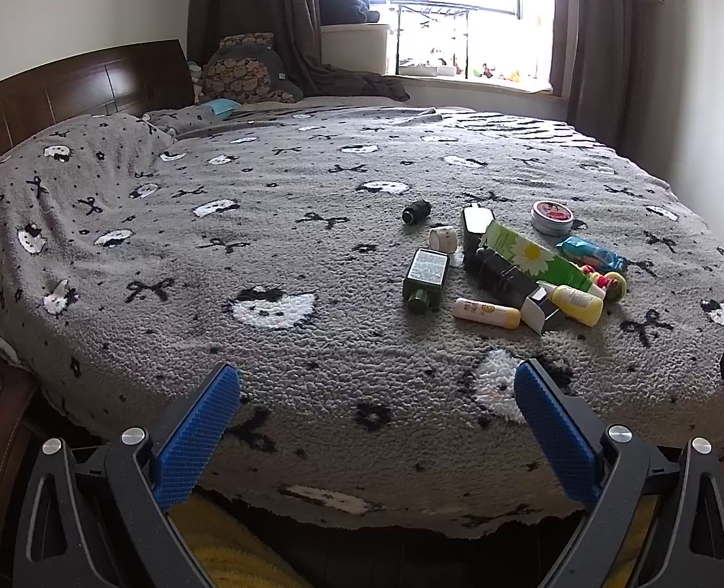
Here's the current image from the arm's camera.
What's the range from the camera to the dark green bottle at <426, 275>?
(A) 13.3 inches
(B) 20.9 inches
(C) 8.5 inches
A
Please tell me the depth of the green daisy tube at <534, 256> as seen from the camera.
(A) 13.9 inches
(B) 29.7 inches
A
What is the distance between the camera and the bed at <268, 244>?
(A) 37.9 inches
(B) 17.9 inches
B
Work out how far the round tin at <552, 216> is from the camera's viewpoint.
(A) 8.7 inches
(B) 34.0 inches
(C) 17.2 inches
C
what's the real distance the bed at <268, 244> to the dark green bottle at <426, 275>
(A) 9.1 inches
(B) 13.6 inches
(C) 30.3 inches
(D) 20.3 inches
A
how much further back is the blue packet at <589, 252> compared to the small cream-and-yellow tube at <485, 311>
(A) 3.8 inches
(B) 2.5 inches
B
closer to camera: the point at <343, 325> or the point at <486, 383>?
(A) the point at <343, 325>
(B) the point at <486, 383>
B
